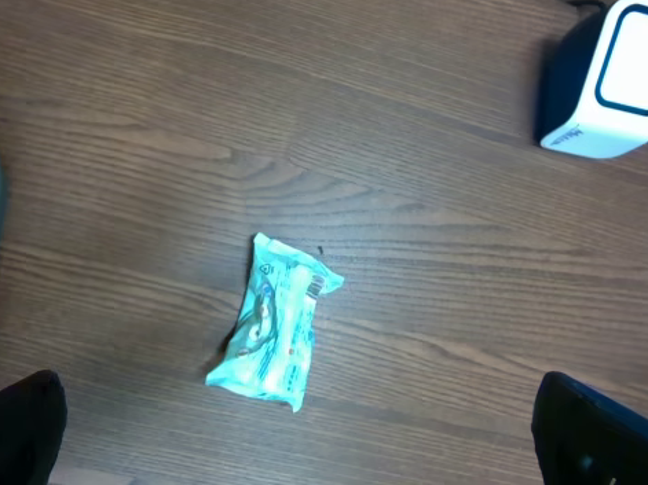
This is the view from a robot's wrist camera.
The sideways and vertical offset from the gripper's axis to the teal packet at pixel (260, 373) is 1.0 inches left and 6.9 inches down.
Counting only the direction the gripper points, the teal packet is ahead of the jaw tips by 7.7 inches.
